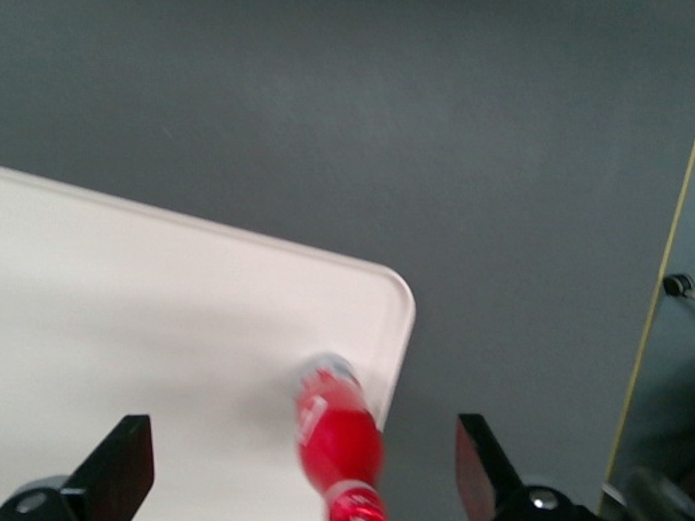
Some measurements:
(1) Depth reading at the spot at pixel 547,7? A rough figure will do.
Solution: Somewhere near 16 in.
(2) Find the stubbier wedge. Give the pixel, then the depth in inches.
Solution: I don't see the stubbier wedge anywhere in the frame.
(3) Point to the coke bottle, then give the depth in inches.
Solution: 338,481, 10 in
